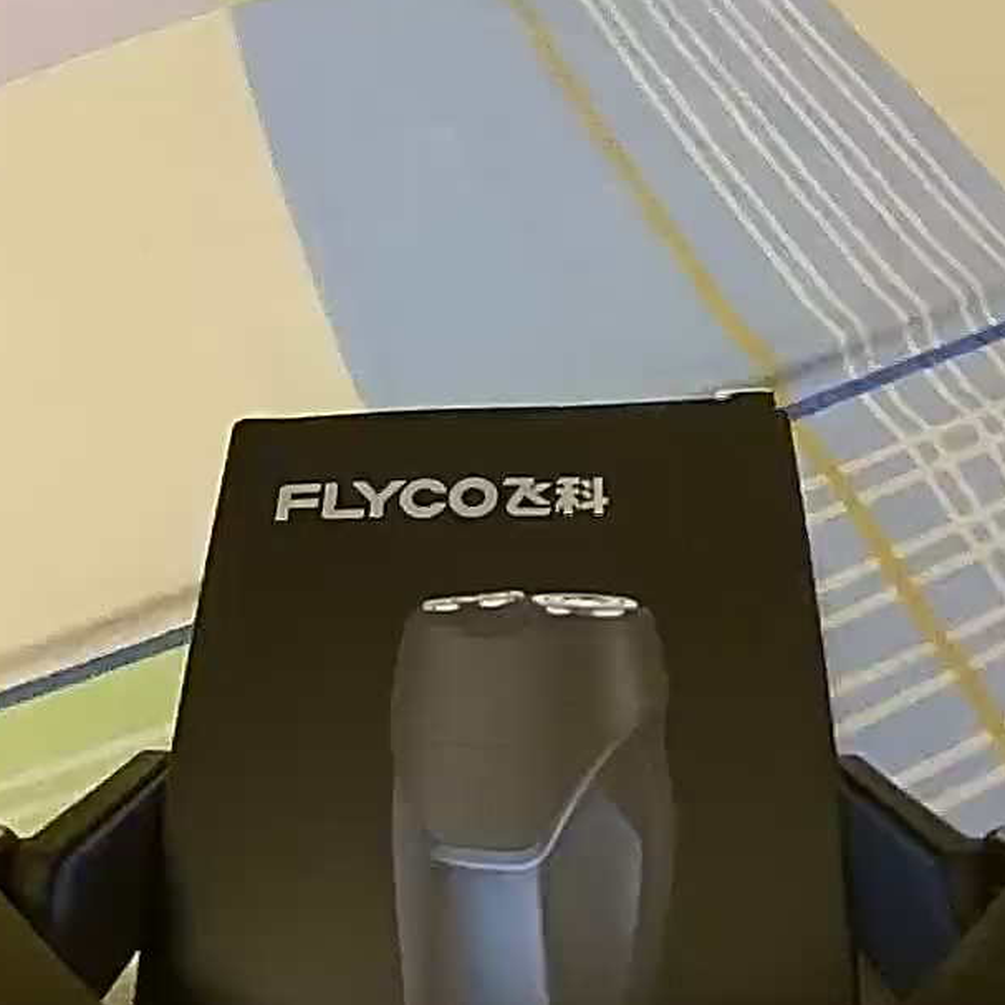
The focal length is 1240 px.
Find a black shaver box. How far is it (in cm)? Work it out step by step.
Pixel: (514, 750)
Edge pixels: (169, 779), (833, 745)
Apparent size = √((833 − 169)² + (779 − 745)²) = 665 px
Actual size ≈ 7.6 cm
Depth = focal length × actual size ÷ apparent size = 1240 × 7.6 ÷ 665 = 14.2 cm
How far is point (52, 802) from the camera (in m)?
0.184
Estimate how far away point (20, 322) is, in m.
0.243
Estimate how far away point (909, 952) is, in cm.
11.3
